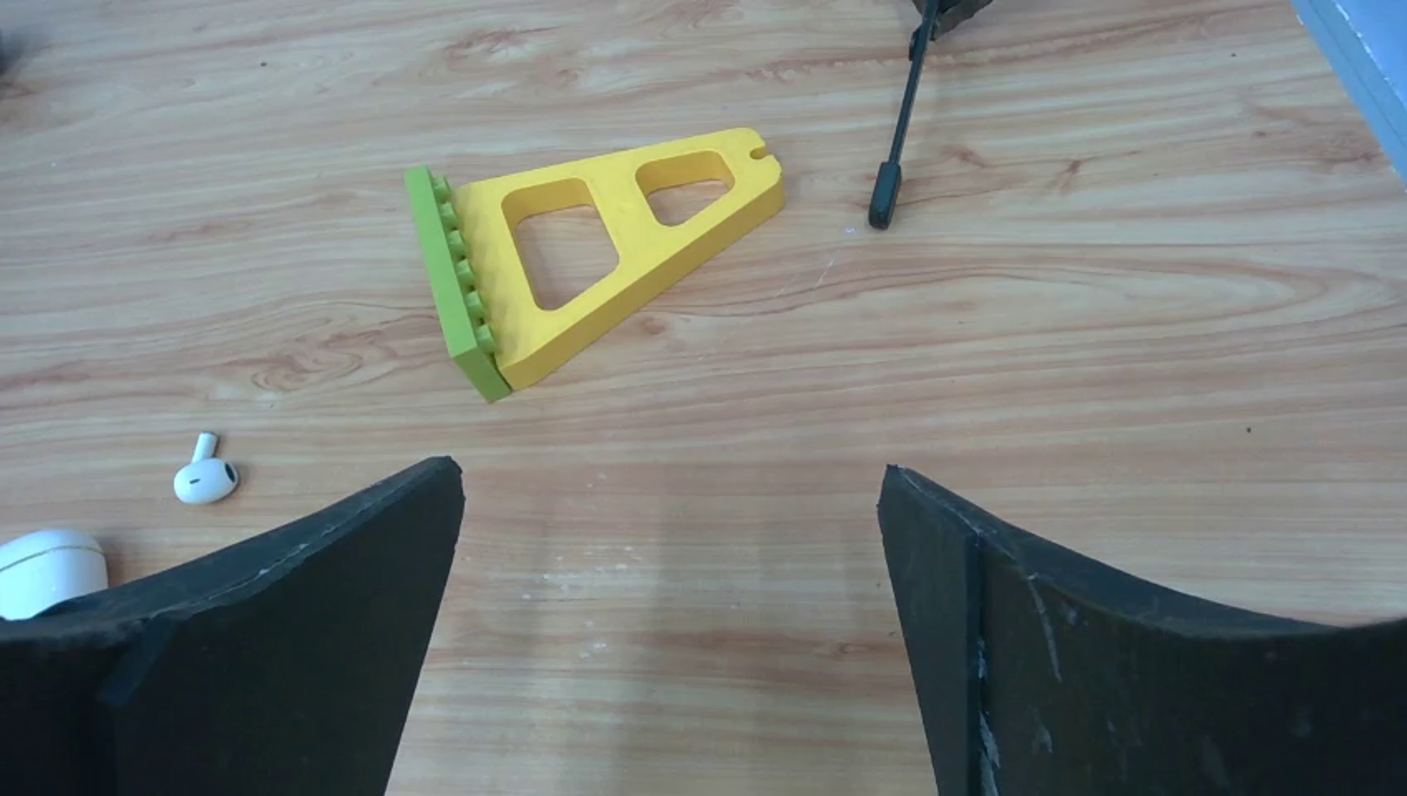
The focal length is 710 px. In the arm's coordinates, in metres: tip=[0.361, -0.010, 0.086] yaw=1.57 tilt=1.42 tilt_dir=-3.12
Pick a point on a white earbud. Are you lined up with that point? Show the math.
White earbud: at (208, 480)
Where the gripper would land if lowered straight down: (716, 582)
Offset right in the picture ≈ -0.177 m
Offset up in the picture ≈ 0.040 m
Picture right, in the arm's axes = (cos(yaw), sin(yaw)) = (cos(1.57), sin(1.57)) = (0.001, 1.000)
Picture up, in the arm's axes = (-sin(yaw), cos(yaw)) = (-1.000, 0.001)
Move = offset right × picture right + offset up × picture up = -0.177 × (0.001, 1.000) + 0.040 × (-1.000, 0.001) = (-0.040, -0.177) m
Target = tip + move = (0.361, -0.010) + (-0.040, -0.177) = (0.321, -0.187) m
Length of the move = √((-0.040)² + (-0.177)²) = 0.181 m
Lined up (within 0.02 m)? 0.181 ≥ 0.02, so no
